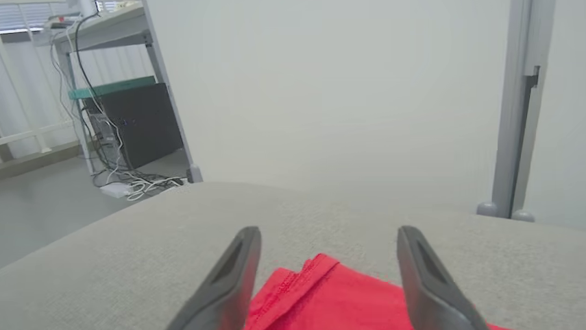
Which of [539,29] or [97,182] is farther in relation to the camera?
[97,182]

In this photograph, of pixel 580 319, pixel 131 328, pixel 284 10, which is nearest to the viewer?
pixel 580 319

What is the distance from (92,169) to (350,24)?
1.71 m

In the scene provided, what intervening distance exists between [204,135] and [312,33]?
53.0cm

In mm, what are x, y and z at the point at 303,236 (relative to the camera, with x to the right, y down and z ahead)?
(13, 83, 389)

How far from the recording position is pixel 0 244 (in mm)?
1515

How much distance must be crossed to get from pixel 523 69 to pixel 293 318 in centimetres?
58.6

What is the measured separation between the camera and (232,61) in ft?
3.15

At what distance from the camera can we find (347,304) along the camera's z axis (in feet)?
0.74

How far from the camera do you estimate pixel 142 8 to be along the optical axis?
1120mm

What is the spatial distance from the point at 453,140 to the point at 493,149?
0.253 ft

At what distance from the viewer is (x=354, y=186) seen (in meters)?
0.86

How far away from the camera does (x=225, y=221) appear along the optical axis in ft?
1.52

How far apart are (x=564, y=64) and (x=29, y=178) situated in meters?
2.54

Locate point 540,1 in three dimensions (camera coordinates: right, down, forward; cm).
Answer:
(38.2, -25.4, 51.3)

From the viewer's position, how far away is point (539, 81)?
54.2cm

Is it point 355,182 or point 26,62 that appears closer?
point 355,182

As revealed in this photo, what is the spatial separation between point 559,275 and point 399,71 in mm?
518

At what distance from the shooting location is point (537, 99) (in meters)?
0.55

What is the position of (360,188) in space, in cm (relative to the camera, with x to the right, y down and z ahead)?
(17.2, 5.9, 84.6)

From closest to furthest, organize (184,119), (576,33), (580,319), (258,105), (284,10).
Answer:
(580,319) < (576,33) < (284,10) < (258,105) < (184,119)

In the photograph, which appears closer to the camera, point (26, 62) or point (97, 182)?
point (97, 182)

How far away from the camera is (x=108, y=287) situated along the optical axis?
1.167ft
